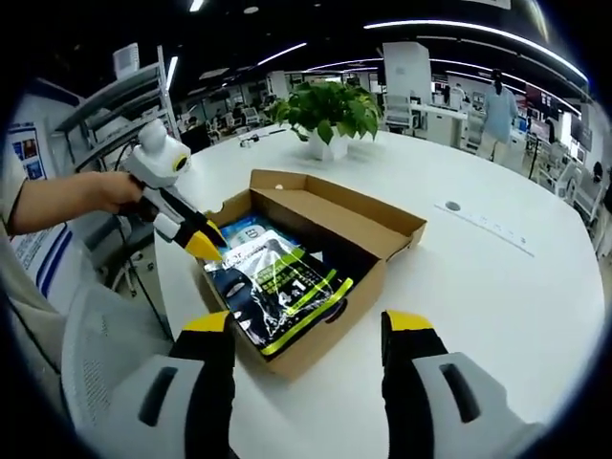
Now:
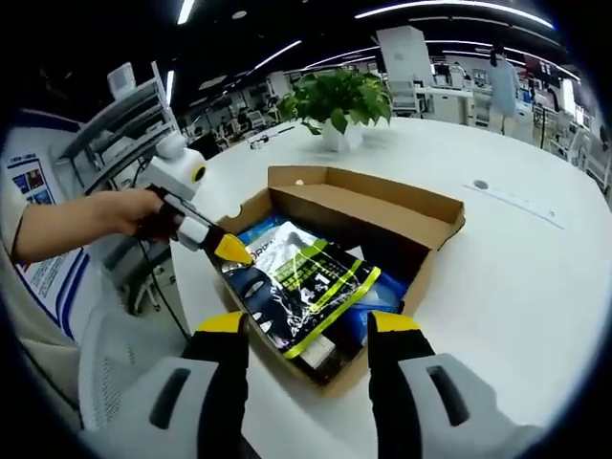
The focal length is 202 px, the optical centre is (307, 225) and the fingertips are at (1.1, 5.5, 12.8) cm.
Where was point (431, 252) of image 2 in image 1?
[380, 262]
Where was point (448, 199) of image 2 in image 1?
[413, 216]
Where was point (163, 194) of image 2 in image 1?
[143, 185]
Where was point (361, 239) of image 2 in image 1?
[325, 246]
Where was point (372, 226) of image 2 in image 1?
[332, 234]
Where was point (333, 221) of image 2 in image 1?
[303, 226]
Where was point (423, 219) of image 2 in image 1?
[385, 232]
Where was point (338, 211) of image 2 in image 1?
[307, 218]
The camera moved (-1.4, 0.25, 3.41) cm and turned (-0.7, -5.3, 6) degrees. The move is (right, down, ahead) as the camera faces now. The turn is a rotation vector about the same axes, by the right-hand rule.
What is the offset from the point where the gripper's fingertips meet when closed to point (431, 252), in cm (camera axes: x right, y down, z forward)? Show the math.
Same point in image 1: (380, 262)
Lens distortion: too large to triangulate
Depth by eye ≈ 15.1 cm
Right of the camera ≈ 10.9 cm
Down from the camera ≈ 2.4 cm
Offset = (right, down, depth) - fingertips = (10.9, 2.4, 15.1) - (1.1, 5.5, 12.8) = (9.8, -3.1, 2.3) cm
Between the fingers? no
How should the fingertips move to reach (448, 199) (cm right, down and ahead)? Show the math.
Same point in image 1: (413, 216)
Lens distortion: too large to triangulate
Depth by eye ≈ 25.5 cm
Right of the camera ≈ 22.0 cm
Down from the camera ≈ -4.1 cm
Offset = (right, down, depth) - fingertips = (22.0, -4.1, 25.5) - (1.1, 5.5, 12.8) = (20.9, -9.6, 12.7) cm
Between the fingers? no
